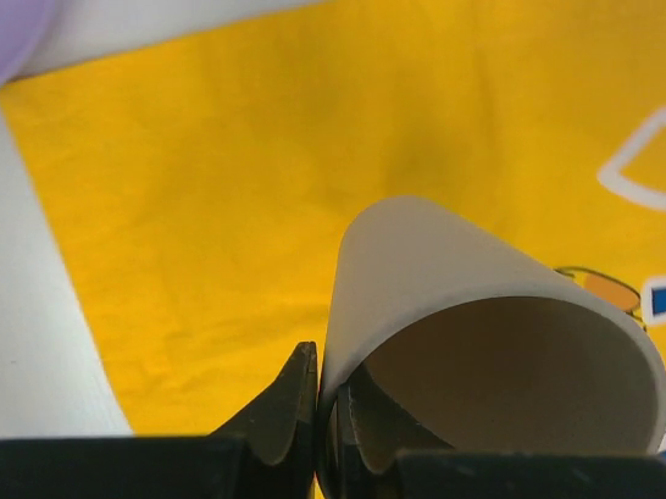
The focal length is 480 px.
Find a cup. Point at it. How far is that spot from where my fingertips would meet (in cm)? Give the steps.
Where the fingertips would meet: pixel (327, 355), depth ~ 14.9 cm
Cup: pixel (506, 359), depth ~ 17.1 cm
Forward = object depth - fingertip depth = 17.1 - 14.9 = 2.2 cm
Right of the fingertips ~ 6.5 cm
Down from the fingertips ~ 0.4 cm
Distance = sqrt(forward**2 + right**2 + down**2) = sqrt(2.2**2 + 6.5**2 + 0.4**2) = 6.9 cm
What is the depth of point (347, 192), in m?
0.300
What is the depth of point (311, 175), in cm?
29.4
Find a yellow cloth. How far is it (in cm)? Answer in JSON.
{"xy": [203, 165], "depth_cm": 28.7}
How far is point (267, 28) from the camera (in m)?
0.267
